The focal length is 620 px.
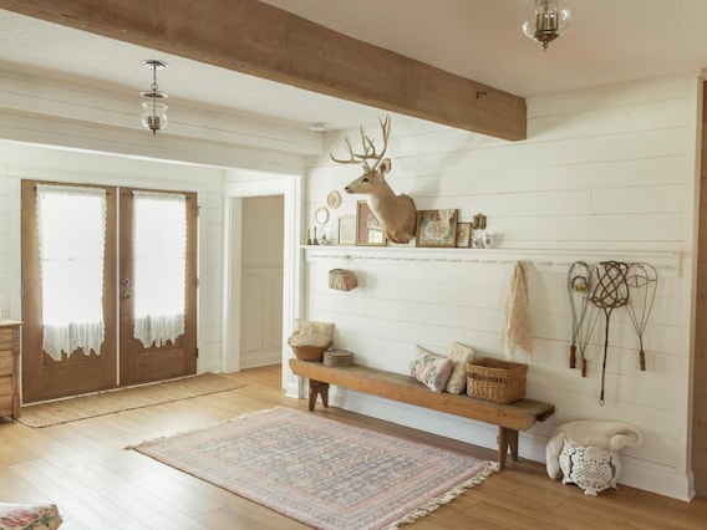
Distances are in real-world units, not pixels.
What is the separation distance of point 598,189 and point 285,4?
2423mm

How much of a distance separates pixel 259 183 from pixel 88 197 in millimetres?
1661

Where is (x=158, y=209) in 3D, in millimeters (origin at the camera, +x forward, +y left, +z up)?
(6379, 2019, 574)

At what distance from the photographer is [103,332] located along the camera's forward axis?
5993 mm

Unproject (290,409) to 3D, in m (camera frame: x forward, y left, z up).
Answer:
(5.39, 0.55, -1.26)

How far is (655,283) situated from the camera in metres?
3.78

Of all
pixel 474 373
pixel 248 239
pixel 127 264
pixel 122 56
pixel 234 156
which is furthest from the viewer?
pixel 248 239

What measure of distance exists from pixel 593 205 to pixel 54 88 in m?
3.52

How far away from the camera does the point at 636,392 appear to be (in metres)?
3.87

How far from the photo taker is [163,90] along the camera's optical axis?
410cm

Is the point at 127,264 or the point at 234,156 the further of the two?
the point at 127,264

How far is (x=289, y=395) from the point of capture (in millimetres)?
5916

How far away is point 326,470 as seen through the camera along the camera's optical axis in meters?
3.97

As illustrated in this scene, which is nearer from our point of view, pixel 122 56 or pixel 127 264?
pixel 122 56

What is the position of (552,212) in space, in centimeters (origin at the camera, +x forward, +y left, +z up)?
(419, -133, 35)

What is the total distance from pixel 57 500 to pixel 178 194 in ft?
12.1

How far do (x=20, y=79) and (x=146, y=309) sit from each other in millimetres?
3026

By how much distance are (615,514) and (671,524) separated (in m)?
0.27

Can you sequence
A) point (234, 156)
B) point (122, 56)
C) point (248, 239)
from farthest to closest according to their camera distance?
point (248, 239)
point (234, 156)
point (122, 56)

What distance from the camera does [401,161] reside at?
505 centimetres

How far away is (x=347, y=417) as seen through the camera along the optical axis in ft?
17.0

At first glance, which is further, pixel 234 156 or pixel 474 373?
pixel 234 156

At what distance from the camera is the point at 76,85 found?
400 cm
